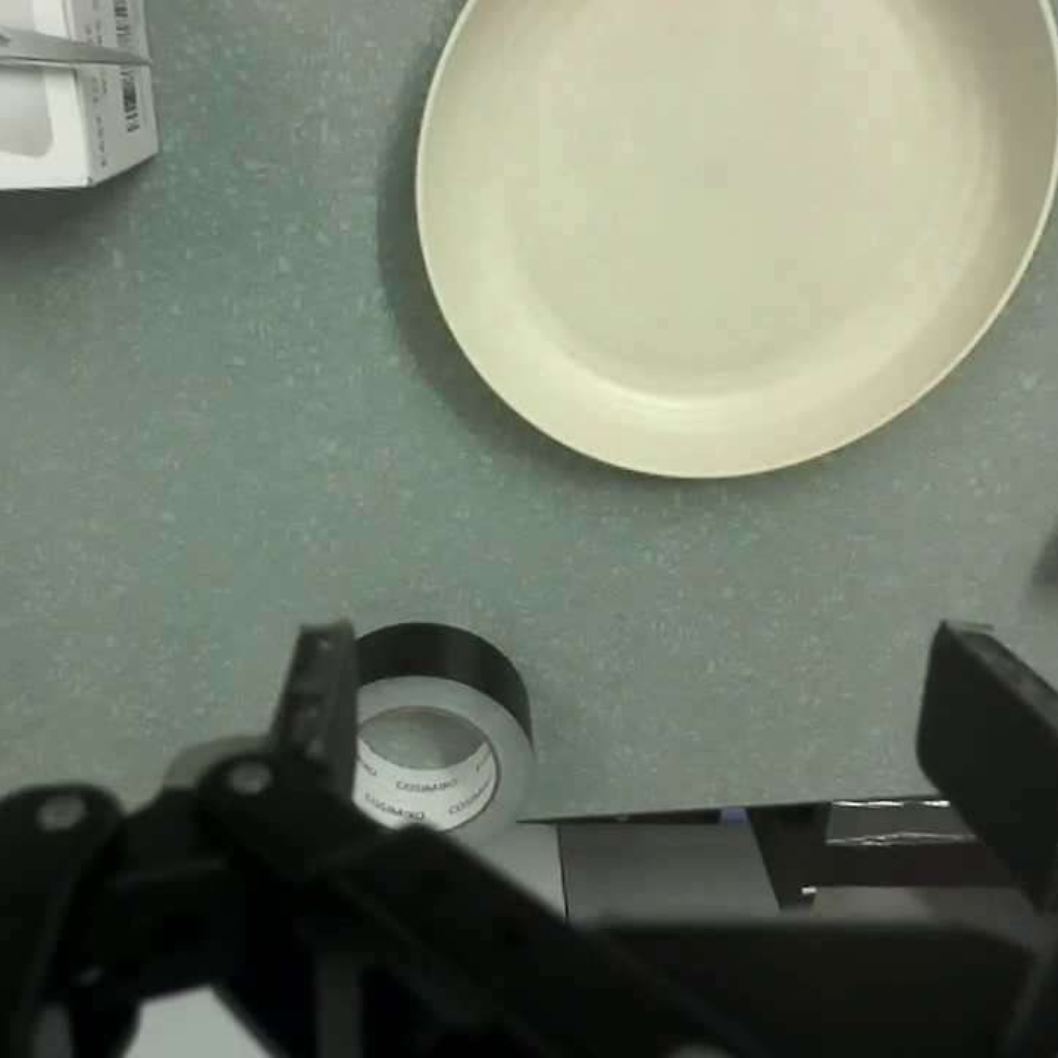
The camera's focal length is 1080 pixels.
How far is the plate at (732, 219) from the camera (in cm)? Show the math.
Actual span ≈ 24.9 cm
Edge pixels: (419, 239), (1039, 239)
Span in the image = 1039 - 419 = 620 px
Depth = focal length · actual span / span in the image = 1080 · 24.9 / 620 = 43.4 cm
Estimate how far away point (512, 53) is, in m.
0.436
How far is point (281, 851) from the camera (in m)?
0.102
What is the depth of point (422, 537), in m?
0.543
